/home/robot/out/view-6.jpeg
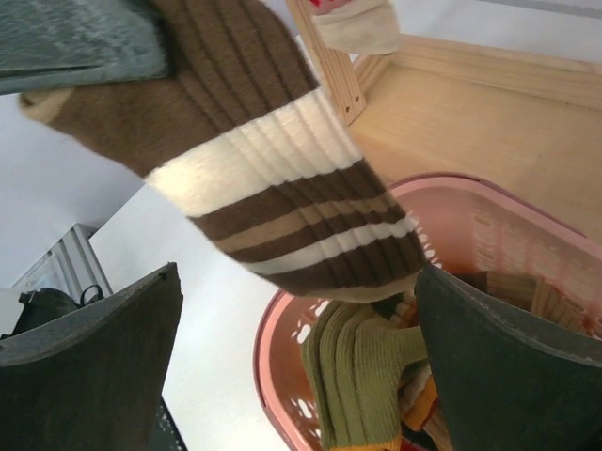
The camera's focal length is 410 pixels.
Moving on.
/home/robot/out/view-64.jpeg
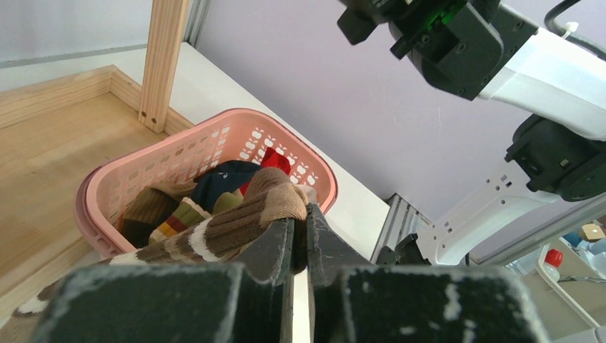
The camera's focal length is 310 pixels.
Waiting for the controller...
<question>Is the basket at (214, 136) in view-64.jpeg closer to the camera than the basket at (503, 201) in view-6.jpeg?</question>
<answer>No</answer>
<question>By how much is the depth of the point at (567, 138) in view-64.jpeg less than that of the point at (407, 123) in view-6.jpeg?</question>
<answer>202mm</answer>
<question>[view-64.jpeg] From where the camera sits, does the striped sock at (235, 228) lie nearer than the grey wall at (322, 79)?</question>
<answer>Yes</answer>
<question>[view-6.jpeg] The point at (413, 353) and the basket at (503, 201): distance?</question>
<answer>Approx. 115mm</answer>
